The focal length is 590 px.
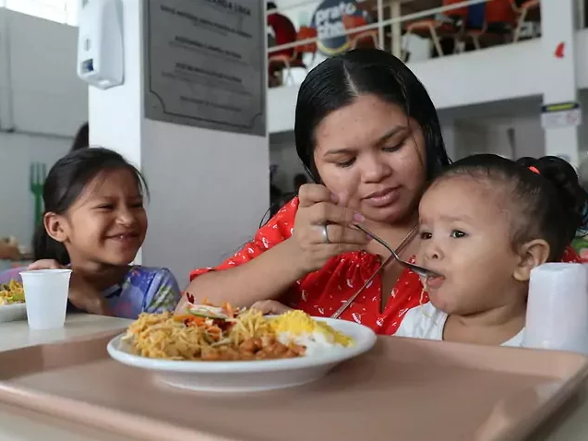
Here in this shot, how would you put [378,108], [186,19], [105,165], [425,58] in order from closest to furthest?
[378,108]
[105,165]
[186,19]
[425,58]

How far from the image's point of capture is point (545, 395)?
46 centimetres

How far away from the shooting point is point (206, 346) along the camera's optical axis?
576 millimetres

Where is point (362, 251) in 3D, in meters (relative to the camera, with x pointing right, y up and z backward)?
(0.13, -0.06, -1.16)

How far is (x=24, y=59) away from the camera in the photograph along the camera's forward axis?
644 centimetres

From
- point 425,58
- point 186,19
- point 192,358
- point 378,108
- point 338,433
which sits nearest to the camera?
point 338,433

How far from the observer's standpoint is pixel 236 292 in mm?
1070

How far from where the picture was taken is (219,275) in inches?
44.3

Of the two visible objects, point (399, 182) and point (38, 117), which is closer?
point (399, 182)

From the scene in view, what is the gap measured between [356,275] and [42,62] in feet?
21.3

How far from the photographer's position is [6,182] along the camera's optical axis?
6330 mm

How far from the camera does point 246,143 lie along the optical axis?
2382 millimetres

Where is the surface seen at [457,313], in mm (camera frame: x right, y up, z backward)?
(258, -146, -946)

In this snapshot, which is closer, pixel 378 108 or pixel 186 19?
pixel 378 108

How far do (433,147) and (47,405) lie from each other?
838 millimetres

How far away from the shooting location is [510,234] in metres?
0.92

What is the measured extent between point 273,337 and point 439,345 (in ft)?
0.58

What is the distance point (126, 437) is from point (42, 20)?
7.09m

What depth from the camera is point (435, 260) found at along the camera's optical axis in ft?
3.02

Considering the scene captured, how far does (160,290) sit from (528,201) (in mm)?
960

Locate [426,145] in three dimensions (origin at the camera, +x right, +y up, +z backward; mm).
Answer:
(243, 138, -1101)

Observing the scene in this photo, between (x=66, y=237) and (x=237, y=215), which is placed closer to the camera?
(x=66, y=237)

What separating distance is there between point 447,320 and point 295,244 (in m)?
0.29
